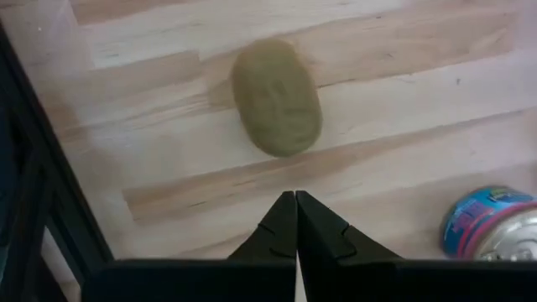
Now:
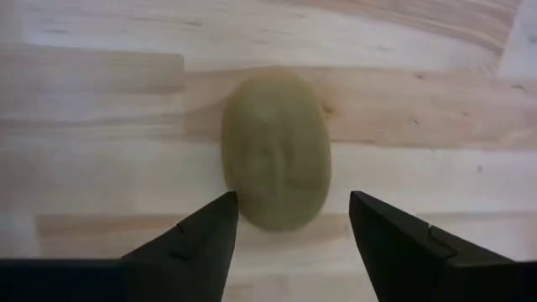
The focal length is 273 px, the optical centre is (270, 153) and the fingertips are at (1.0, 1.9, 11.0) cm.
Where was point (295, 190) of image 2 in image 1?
[294, 117]
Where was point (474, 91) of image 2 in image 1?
[431, 15]
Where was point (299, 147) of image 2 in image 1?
[288, 85]
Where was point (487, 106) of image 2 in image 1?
[446, 26]
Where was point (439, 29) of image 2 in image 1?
out of view
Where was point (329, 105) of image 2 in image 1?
[311, 59]
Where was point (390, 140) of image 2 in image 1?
[370, 74]
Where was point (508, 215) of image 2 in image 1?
[502, 117]
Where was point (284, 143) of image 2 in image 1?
[277, 85]
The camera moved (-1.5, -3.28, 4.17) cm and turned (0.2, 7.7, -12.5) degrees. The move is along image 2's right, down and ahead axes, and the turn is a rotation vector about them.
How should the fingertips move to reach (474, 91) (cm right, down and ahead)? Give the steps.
In image 1: (431, 15)
Lens distortion: small
Corrected for the turn = (431, 15) rotated by (-0.2, -7.7, 12.5) degrees = (408, 57)
Disparity in x = 408 − 474 = -66 px
Pixels from centre = 408 − 270 = 138 px
Depth = (focal length × move right − pixels from centre × move ahead) ÷ disparity = (273 × (-1.5) − 138 × 4.17) ÷ (-66) = (-409.5 − 575.46) ÷ (-66) = -984.96 ÷ (-66) = 14.9 cm
Right of the camera ≈ 11.3 cm
Down from the camera ≈ -3.5 cm
Offset = (right, down, depth) − fingertips = (11.3, -3.5, 14.9) − (1.0, 1.9, 11.0) = (10.3, -5.4, 3.9) cm
Between the fingers? no
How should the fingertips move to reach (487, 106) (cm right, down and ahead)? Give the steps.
In image 1: (446, 26)
Lens distortion: small
Corrected for the turn = (446, 26) rotated by (-0.2, -7.7, 12.5) degrees = (419, 71)
Disparity in x = 419 − 487 = -68 px
Pixels from centre = 419 − 270 = 149 px
Depth = (focal length × move right − pixels from centre × move ahead) ÷ disparity = (273 × (-1.5) − 149 × 4.17) ÷ (-68) = (-409.5 − 621.33) ÷ (-68) = -1030.83 ÷ (-68) = 15.2 cm
Right of the camera = (x − centre x) × depth ÷ focal length = (487 − 270) × 15.2 ÷ 273 = 12.1 cm
Down from the camera = (y − centre y) × depth ÷ focal length = (106 − 153) × 15.2 ÷ 273 = -2.6 cm
Offset = (right, down, depth) − fingertips = (12.1, -2.6, 15.2) − (1.0, 1.9, 11.0) = (11.1, -4.5, 4.2) cm
Between the fingers? no
